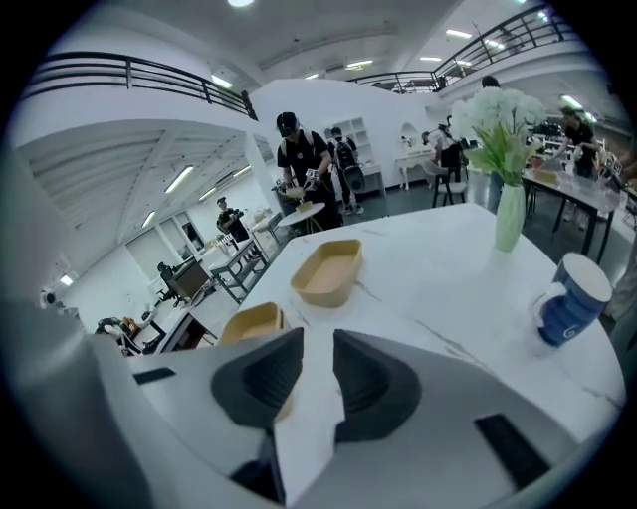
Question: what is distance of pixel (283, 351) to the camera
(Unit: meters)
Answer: About 0.081 meters.

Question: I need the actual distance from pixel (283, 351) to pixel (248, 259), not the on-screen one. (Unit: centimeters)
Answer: roughly 261.1 centimeters

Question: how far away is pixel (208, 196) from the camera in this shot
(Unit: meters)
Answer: The depth is 4.411 meters.

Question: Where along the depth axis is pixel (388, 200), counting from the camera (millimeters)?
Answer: 2832 millimeters, roughly.

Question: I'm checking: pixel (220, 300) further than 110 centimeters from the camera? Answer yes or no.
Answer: yes

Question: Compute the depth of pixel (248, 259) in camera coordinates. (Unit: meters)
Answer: Approximately 2.397 meters.

